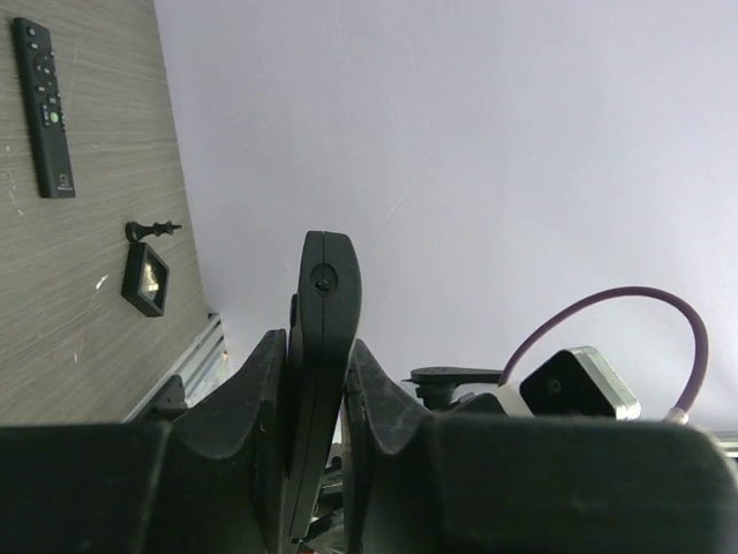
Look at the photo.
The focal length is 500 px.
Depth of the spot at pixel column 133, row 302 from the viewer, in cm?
55.8 cm
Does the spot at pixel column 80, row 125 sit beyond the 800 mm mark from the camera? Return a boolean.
false
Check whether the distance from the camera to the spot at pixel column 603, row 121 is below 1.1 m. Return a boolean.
true
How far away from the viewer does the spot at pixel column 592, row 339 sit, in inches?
34.5 in
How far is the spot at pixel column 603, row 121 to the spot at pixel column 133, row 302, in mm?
714 mm
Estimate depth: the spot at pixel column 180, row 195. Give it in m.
0.736 m
